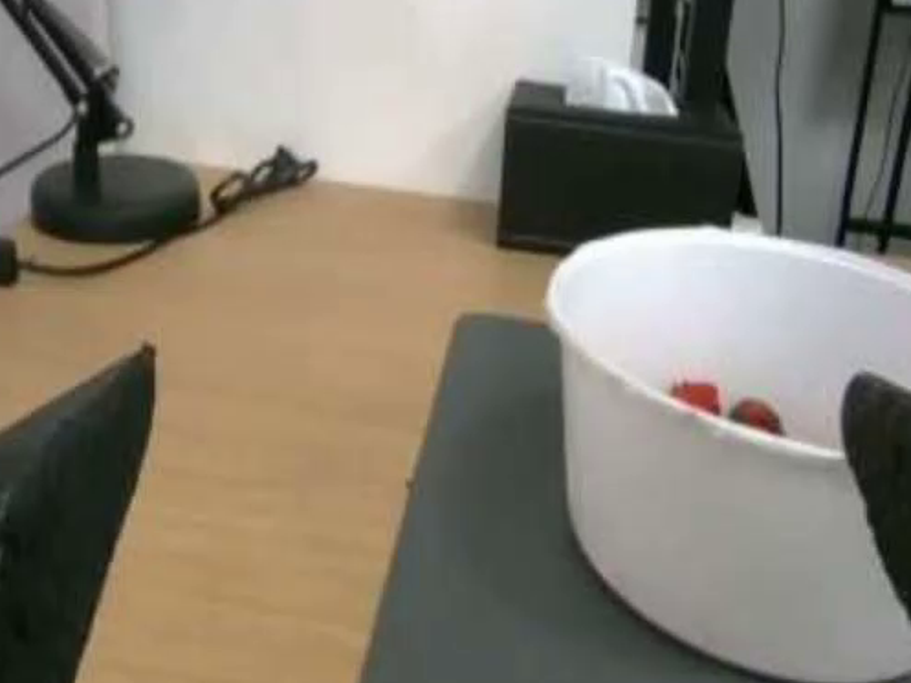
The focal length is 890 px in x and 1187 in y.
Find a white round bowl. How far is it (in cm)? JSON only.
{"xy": [723, 526], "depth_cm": 36.3}
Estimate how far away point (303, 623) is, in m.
0.417
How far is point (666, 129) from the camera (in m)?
0.754
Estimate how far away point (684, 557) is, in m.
0.380
